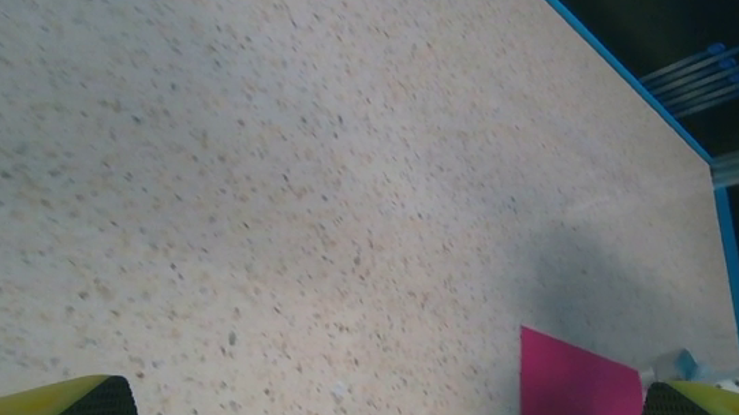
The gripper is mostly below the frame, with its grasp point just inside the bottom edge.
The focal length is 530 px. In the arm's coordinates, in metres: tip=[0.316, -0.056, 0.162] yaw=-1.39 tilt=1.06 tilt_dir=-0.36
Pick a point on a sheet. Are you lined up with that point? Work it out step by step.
Sheet: at (573, 393)
Where the gripper would land, going straight down: (113, 405)
Error right in the image ~ 0.332 m
Error up in the image ~ 0.014 m
Image right, in the arm's axes = (cos(yaw), sin(yaw)) = (cos(-1.39), sin(-1.39)) = (0.180, -0.984)
Image up, in the arm's axes = (-sin(yaw), cos(yaw)) = (0.984, 0.180)
Move = error right * image right + error up * image up = 0.332 * (0.180, -0.984) + 0.014 * (0.984, 0.180) = (0.074, -0.324) m
Goal = tip + move = (0.316, -0.056) + (0.074, -0.324) = (0.390, -0.380) m
Length of the move = sqrt(0.074**2 + (-0.324)**2) = 0.332 m
Lined up (within 0.02 m)? 0.332 >= 0.02, so no
